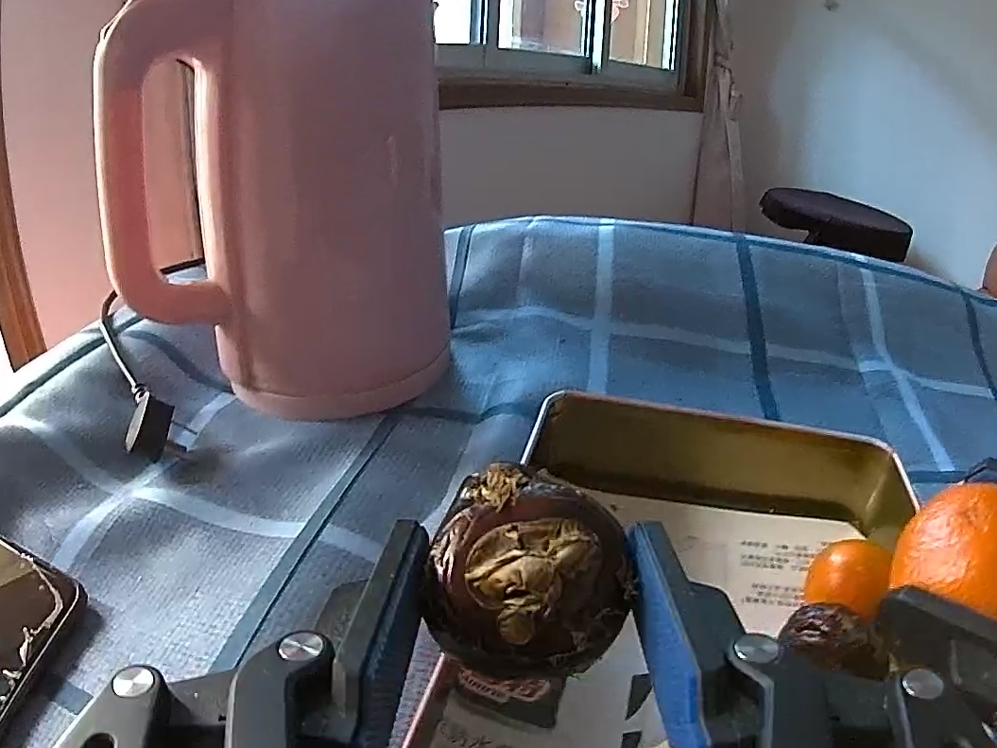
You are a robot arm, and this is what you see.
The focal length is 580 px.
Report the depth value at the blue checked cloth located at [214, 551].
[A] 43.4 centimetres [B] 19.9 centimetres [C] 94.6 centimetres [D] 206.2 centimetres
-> B
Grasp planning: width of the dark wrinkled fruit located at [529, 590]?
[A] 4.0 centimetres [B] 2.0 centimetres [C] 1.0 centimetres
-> A
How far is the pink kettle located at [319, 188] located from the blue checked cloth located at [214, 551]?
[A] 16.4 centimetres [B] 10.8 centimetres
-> A
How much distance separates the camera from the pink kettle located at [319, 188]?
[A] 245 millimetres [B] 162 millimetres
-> A
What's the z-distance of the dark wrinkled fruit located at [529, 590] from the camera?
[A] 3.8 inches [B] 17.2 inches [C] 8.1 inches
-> A
